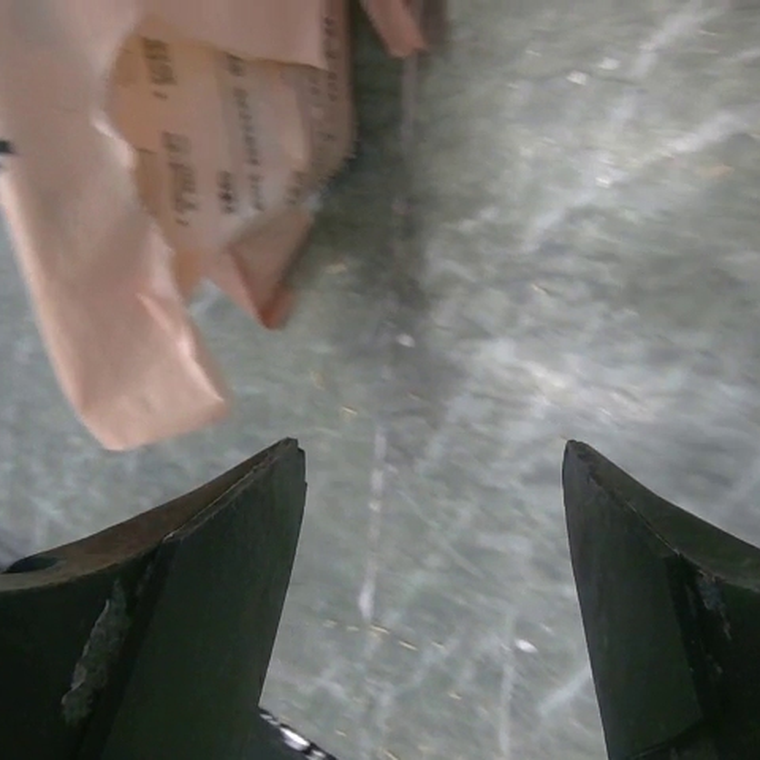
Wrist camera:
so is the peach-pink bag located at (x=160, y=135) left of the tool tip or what yep
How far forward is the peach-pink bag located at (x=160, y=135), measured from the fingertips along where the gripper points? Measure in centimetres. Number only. 10.9
